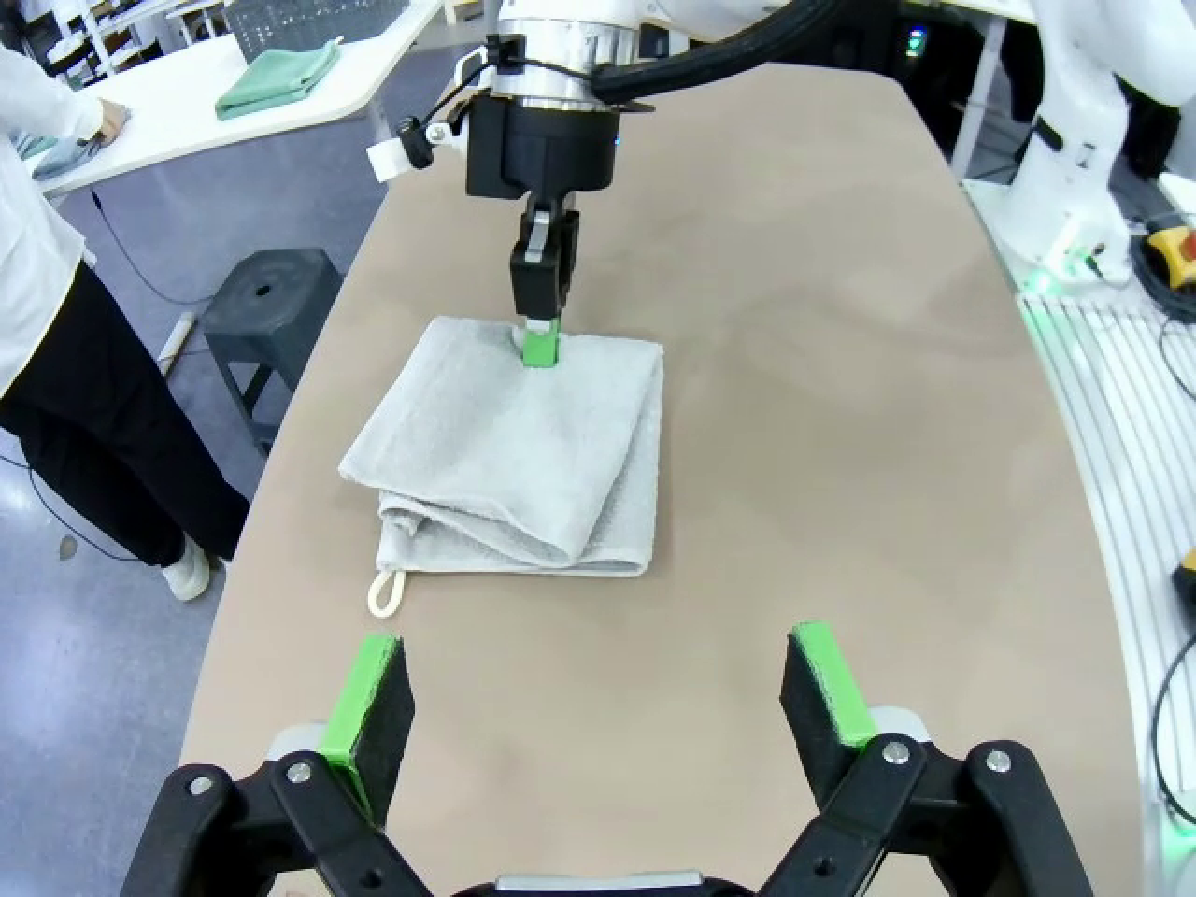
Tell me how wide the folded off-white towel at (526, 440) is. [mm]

196 mm wide.

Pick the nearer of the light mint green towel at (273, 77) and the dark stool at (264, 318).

The light mint green towel is nearer.

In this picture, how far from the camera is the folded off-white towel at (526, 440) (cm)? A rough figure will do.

Maybe 43 cm.

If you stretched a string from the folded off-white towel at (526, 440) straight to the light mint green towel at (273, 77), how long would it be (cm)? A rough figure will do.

Estimated: 84 cm.

